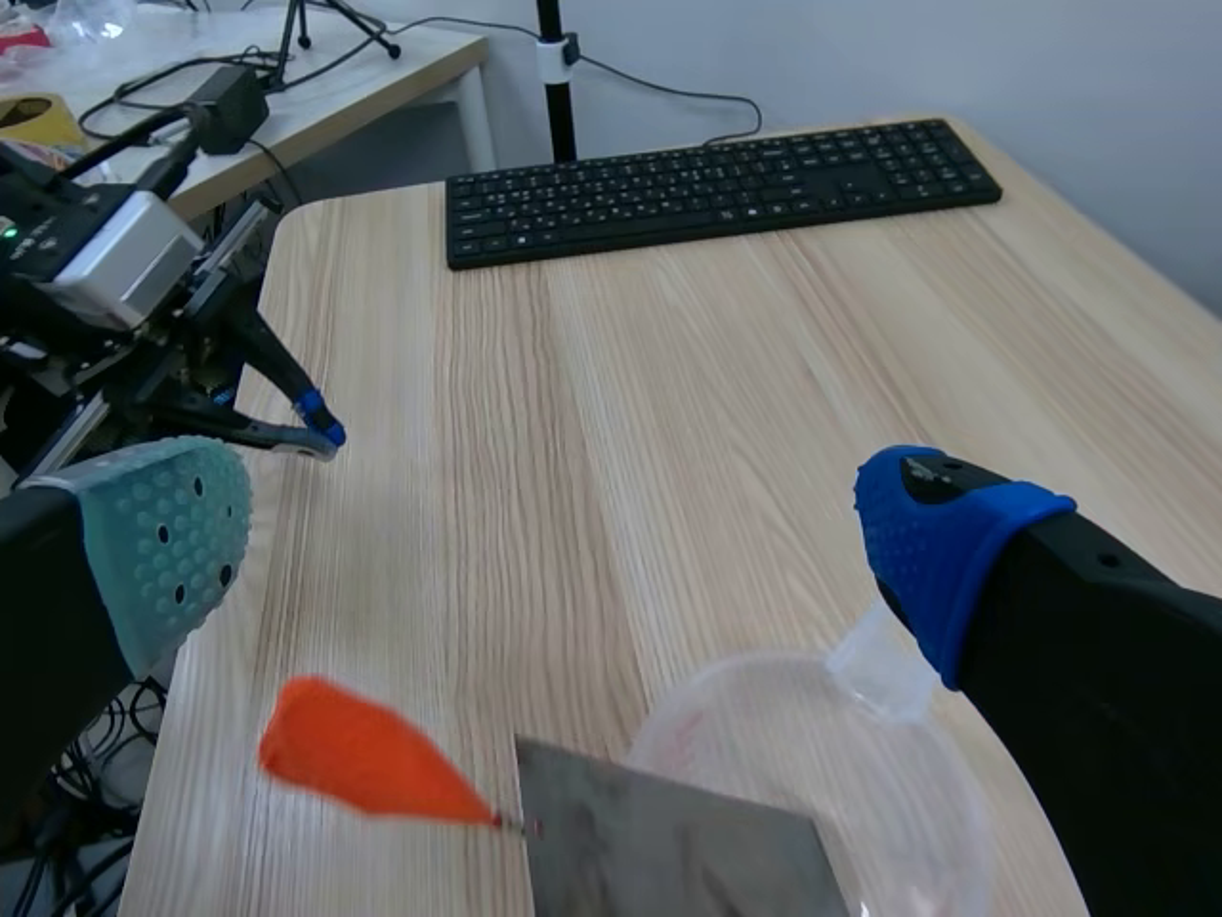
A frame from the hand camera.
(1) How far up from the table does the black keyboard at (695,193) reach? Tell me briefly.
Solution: The black keyboard at (695,193) rises 1.8 centimetres from the table.
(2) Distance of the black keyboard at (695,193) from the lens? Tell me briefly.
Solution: In camera coordinates, the black keyboard at (695,193) has a depth of 56.9 centimetres.
